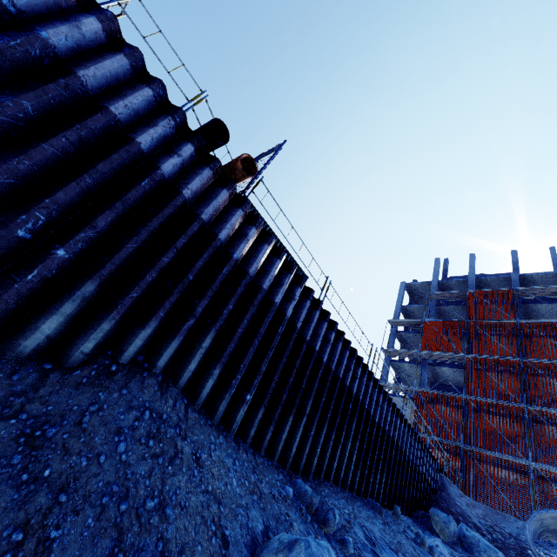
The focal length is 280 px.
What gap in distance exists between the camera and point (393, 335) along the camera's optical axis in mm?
34000

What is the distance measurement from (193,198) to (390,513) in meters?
11.9

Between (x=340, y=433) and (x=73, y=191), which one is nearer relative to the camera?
(x=73, y=191)

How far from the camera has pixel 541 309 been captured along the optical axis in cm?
2822

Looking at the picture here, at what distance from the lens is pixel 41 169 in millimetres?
3518

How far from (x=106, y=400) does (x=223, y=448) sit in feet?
6.96

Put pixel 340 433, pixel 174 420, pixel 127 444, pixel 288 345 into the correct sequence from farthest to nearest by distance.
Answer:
pixel 340 433 > pixel 288 345 > pixel 174 420 > pixel 127 444

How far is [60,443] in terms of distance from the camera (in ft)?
9.06

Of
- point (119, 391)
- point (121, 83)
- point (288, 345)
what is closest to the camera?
point (119, 391)

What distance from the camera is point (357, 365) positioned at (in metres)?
9.18

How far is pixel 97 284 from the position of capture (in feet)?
12.4

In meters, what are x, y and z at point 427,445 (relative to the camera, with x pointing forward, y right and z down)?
(14.67, 7.86, 8.78)

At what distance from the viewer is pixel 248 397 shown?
5555 millimetres

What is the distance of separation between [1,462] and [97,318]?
5.80 feet

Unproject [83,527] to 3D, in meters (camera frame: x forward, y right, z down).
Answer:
(2.40, -1.67, 2.15)

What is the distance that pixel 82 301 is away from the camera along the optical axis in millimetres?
3654

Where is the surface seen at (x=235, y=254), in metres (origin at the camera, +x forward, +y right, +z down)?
(5.64, -0.87, -0.48)

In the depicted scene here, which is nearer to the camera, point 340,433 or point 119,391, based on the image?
point 119,391

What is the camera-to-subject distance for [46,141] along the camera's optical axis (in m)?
3.52

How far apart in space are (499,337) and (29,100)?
109 ft

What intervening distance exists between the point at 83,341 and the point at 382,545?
778 cm

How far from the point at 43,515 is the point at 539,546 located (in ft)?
63.4

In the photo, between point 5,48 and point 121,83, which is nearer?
point 5,48
